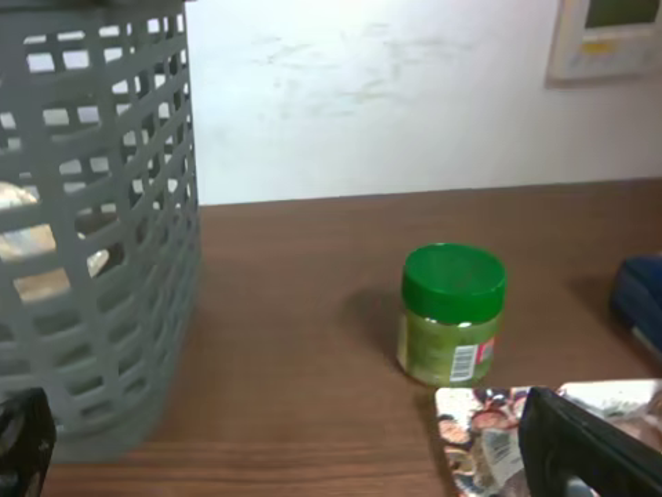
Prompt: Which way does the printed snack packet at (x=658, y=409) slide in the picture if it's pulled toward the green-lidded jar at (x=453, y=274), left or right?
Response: Left.

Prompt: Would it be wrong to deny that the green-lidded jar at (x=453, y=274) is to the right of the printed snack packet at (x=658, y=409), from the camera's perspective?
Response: No.

